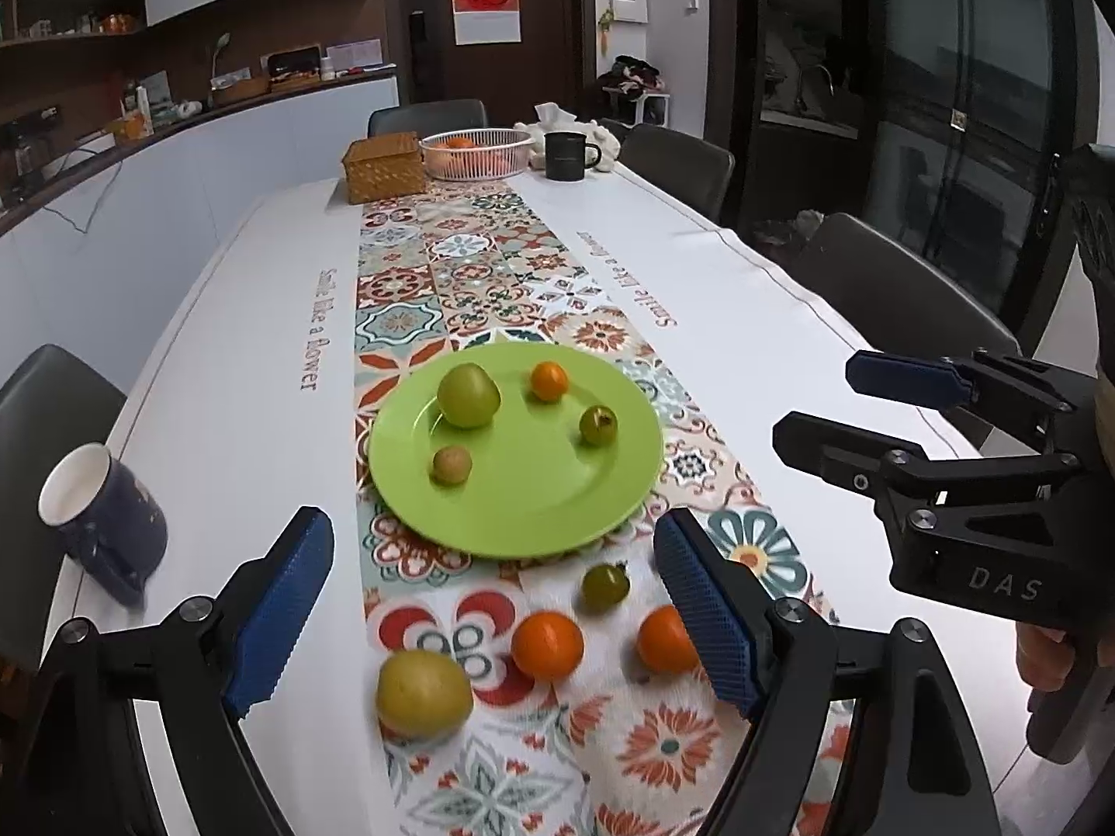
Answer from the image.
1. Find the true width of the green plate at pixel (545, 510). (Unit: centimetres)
~21.7 centimetres.
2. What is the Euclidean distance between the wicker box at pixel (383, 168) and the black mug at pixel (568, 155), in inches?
~14.6 inches.
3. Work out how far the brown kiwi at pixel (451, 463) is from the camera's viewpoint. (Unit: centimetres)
~32.2 centimetres.
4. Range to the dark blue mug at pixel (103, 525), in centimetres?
~23.2 centimetres.
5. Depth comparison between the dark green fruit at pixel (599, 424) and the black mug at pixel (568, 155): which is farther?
The black mug.
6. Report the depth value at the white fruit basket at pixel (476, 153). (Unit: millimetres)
~886 millimetres.
